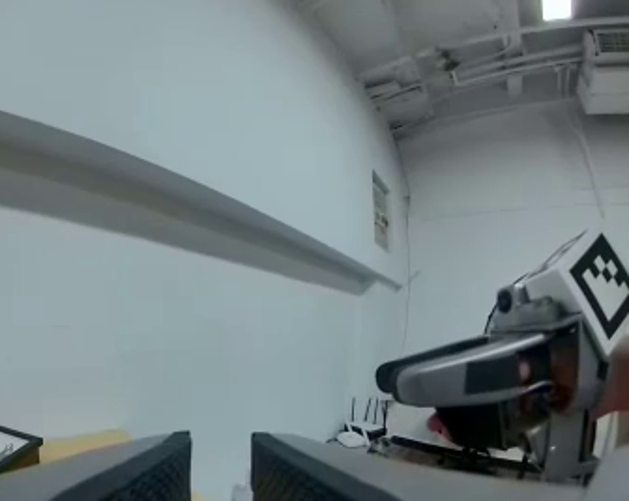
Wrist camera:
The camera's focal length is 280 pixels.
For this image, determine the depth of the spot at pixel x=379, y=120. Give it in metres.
Measured from the camera, the spot at pixel x=379, y=120 is 2.763 metres away.
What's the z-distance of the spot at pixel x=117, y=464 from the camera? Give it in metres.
The distance between the lens and the spot at pixel x=117, y=464 is 0.058 metres.
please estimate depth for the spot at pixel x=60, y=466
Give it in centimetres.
Along the camera's viewing axis, the spot at pixel x=60, y=466 is 4.7 centimetres out.
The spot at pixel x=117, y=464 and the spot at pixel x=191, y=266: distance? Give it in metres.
distance from the spot at pixel x=117, y=464 to the spot at pixel x=191, y=266 is roughly 0.896 metres
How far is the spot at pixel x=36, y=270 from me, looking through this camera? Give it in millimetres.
The distance between the lens and the spot at pixel x=36, y=270 is 457 millimetres.
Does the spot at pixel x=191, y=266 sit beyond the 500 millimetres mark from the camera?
Yes.
